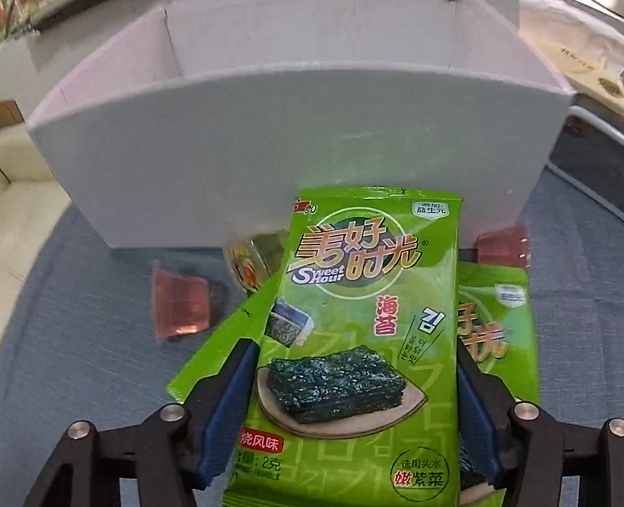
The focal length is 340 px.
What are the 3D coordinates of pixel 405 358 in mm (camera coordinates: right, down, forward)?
(30, 34, 103)

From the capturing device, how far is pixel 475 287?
0.138 metres

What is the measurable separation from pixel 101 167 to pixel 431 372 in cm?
18.9

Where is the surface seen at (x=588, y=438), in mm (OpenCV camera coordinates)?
(69, 48, 56)

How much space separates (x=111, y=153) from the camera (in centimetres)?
15.2

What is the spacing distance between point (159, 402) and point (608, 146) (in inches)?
14.91

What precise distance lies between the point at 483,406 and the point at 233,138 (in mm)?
140

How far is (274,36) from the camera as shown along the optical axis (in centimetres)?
27.6

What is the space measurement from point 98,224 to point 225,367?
0.568 feet

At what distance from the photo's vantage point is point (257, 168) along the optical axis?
0.159 meters

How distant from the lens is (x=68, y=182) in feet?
0.563

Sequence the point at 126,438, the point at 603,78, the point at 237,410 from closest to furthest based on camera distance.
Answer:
the point at 126,438
the point at 237,410
the point at 603,78

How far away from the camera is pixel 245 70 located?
0.117 m

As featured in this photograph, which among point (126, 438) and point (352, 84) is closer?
point (126, 438)

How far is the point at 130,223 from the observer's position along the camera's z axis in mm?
203

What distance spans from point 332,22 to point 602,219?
0.293 meters

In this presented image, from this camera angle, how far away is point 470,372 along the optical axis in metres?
0.092

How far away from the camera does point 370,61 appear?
0.288 metres

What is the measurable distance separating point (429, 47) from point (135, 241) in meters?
0.303

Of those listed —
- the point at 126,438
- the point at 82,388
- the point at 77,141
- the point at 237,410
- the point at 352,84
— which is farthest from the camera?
the point at 82,388

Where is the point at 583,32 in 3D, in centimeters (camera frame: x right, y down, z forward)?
(23.1, -19.8, 17.8)

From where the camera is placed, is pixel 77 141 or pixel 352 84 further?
pixel 77 141

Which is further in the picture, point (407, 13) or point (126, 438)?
point (407, 13)
